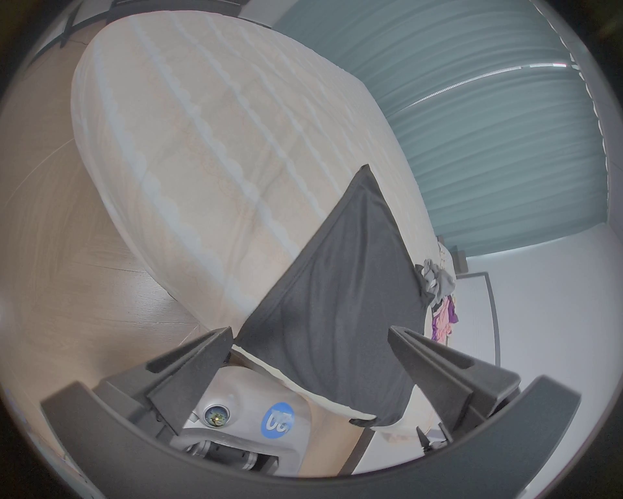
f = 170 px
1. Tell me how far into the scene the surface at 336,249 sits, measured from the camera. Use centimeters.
approx. 24.4 centimeters
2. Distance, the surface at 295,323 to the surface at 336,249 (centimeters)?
approx. 11.8 centimeters
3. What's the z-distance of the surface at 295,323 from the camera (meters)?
approx. 0.178 meters
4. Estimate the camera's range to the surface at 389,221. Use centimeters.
approx. 41.3 centimeters
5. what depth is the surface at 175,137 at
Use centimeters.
approx. 11.6 centimeters
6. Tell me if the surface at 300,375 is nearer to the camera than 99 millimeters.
no
